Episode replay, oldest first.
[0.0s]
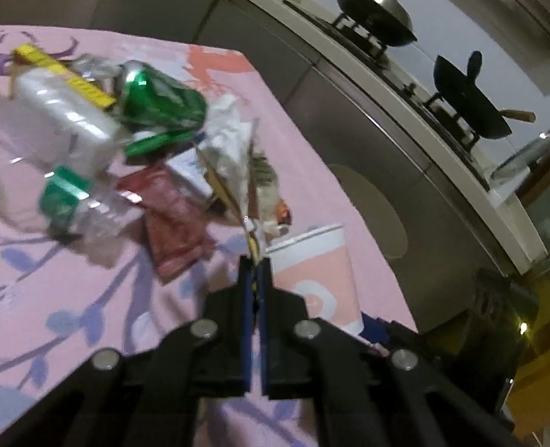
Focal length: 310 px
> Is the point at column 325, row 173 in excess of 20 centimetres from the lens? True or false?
True.
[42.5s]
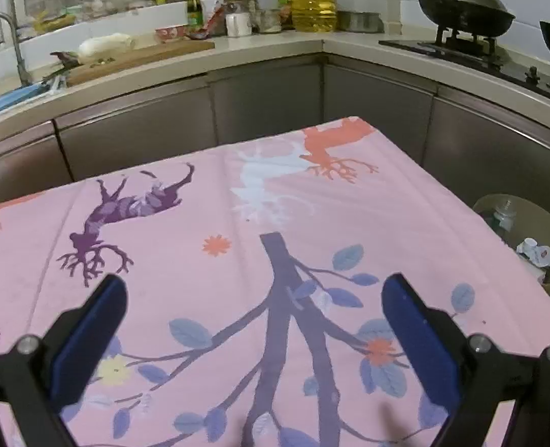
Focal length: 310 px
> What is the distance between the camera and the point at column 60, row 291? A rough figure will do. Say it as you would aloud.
Twenty-eight centimetres.
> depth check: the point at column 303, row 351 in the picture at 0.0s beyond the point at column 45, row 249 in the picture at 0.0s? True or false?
False.
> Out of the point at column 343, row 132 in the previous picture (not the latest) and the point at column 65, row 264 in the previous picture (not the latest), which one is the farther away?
The point at column 343, row 132 in the previous picture (not the latest).
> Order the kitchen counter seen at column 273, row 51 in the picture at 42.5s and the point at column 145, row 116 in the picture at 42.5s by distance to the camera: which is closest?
The point at column 145, row 116 in the picture at 42.5s.
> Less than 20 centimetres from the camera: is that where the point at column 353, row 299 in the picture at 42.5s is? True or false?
False.
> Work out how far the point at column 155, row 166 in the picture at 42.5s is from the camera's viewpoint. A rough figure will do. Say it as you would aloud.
Forty-nine centimetres.
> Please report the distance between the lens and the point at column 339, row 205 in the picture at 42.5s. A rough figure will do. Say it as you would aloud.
Thirty-eight centimetres.
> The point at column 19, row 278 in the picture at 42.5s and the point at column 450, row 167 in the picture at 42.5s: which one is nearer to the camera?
The point at column 19, row 278 in the picture at 42.5s.
